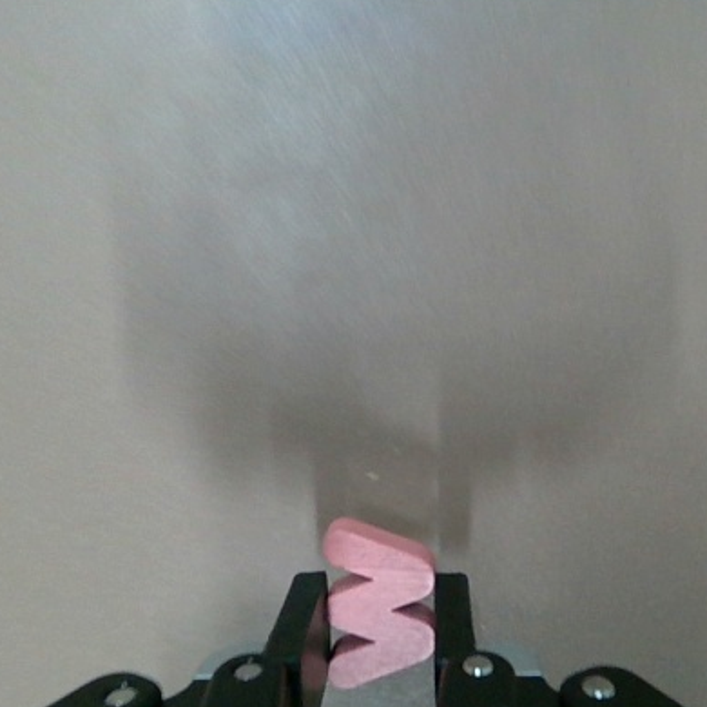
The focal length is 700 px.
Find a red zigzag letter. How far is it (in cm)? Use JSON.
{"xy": [376, 608], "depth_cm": 14.7}
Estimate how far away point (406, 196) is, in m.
0.174
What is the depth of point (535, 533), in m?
0.183
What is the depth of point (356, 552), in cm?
14.7
